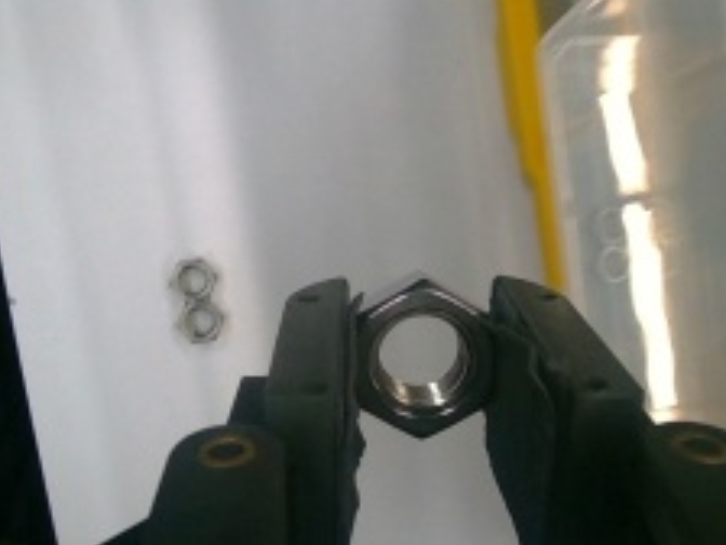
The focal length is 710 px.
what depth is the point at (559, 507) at 77 mm
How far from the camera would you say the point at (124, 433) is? 355 mm
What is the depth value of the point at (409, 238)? 377 mm
